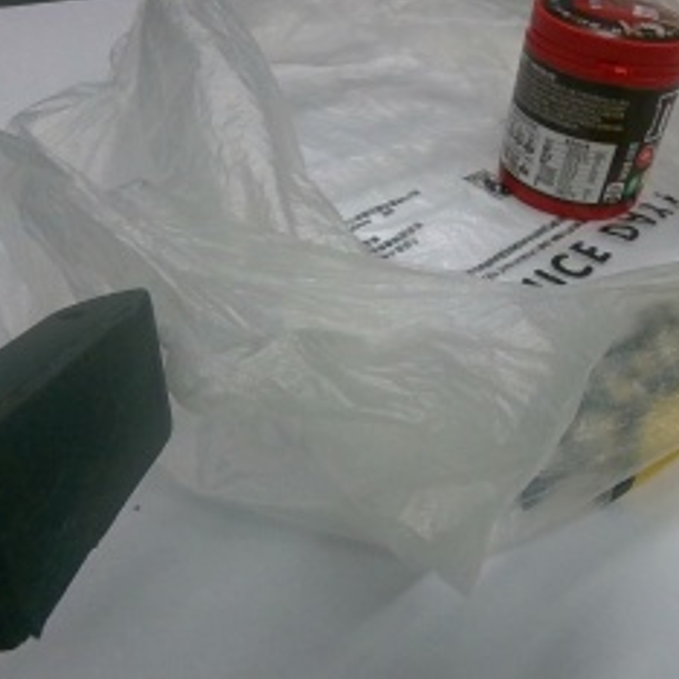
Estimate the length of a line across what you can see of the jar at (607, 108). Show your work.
Real size: about 5.9 cm
Endpoints: (515, 87), (665, 122)
Size in the image = sqrt((665 - 515)^2 + (122 - 87)^2) = 154 px
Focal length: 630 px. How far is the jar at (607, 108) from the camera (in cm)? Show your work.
Distance from the camera = focal length * real size / size in the image = 630 * 5.9 / 154 = 24.1 cm
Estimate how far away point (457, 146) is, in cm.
29.6
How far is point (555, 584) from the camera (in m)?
0.150
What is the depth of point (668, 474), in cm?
17.9
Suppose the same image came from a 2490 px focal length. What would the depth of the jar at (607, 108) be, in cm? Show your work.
Distance from the camera = focal length * real size / size in the image = 2490 * 5.9 / 154 = 95.4 cm
